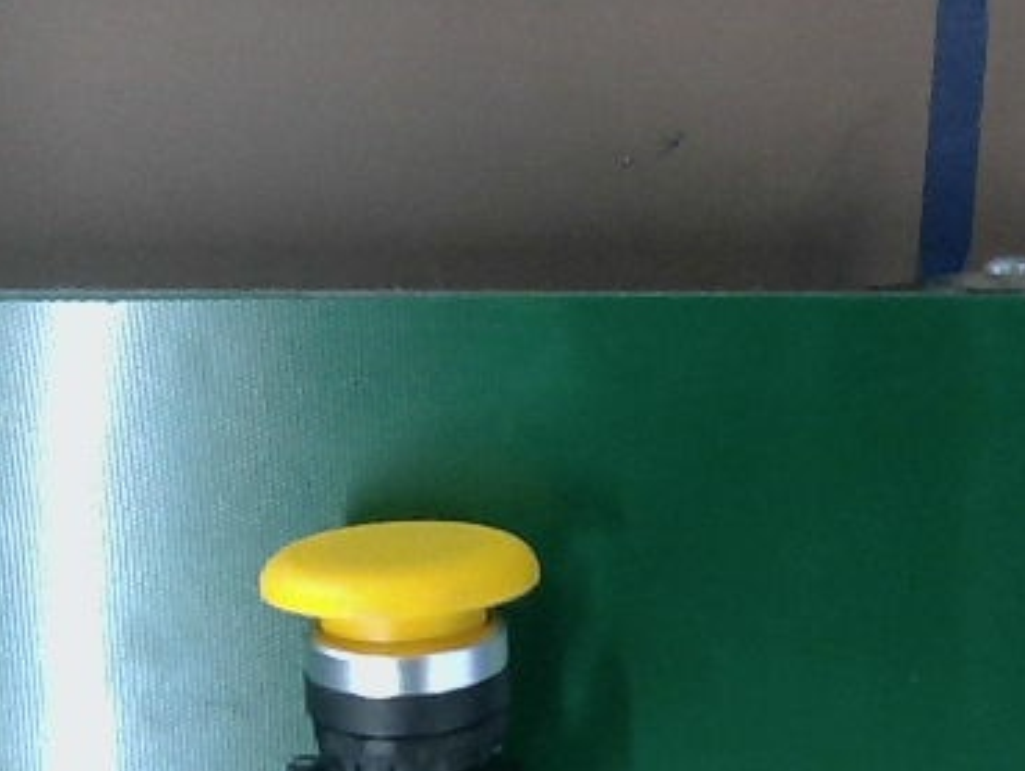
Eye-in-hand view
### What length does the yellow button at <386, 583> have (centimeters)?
4 centimeters

